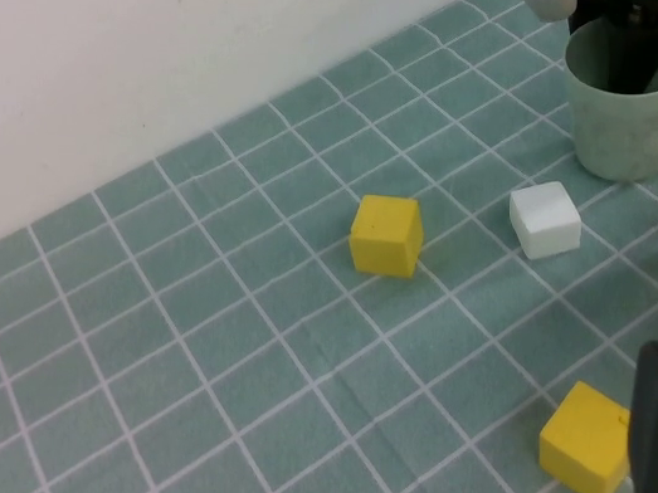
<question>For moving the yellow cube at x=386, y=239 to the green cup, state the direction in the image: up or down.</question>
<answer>up</answer>
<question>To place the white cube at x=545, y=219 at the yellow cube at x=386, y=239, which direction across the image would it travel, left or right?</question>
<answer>left</answer>
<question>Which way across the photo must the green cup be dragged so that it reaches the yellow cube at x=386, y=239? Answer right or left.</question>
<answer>left</answer>
